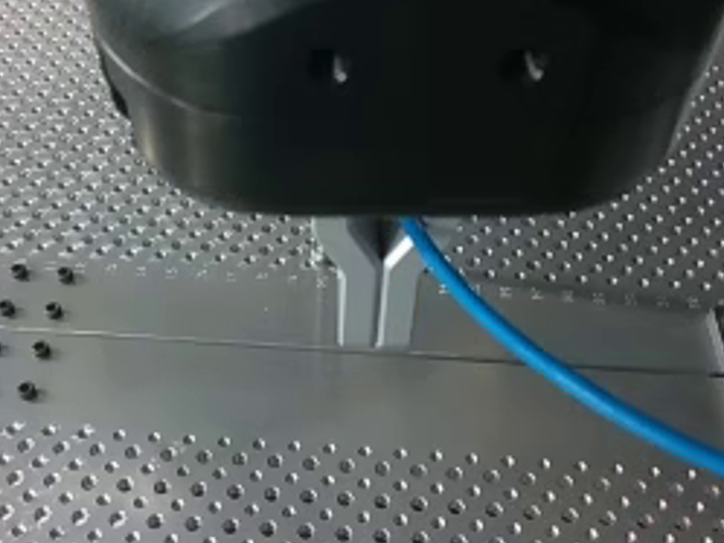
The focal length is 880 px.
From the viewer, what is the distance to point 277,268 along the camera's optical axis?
581mm

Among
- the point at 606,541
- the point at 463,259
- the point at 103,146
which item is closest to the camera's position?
the point at 606,541

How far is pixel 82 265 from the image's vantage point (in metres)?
0.573

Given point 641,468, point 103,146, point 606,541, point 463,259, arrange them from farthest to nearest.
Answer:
point 103,146 → point 463,259 → point 641,468 → point 606,541

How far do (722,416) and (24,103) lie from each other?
1.770 ft

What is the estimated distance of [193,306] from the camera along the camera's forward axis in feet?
1.824

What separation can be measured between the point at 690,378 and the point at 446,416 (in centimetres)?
15.2

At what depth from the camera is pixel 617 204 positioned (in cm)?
64.2

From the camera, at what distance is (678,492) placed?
1.616 feet

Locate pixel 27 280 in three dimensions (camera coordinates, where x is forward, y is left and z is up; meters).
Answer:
(0.561, 0.216, -0.006)

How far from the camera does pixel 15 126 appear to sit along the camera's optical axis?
2.163 feet

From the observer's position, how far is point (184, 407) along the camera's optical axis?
507 millimetres

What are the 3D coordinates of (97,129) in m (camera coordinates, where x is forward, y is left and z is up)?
(0.663, 0.201, 0.108)

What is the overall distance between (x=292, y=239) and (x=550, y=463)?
0.224 metres

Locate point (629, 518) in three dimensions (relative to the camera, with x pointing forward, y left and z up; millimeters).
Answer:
(480, -142, -132)

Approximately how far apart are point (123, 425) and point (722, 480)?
1.099 ft

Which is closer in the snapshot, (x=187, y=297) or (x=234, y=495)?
(x=234, y=495)

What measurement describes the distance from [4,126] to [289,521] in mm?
388

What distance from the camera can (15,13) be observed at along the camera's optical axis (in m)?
0.755

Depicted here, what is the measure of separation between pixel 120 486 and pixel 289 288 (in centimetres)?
16.6

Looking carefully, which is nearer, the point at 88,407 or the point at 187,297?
the point at 88,407

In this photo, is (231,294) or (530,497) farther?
(231,294)

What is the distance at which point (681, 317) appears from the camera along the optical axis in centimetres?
57.5
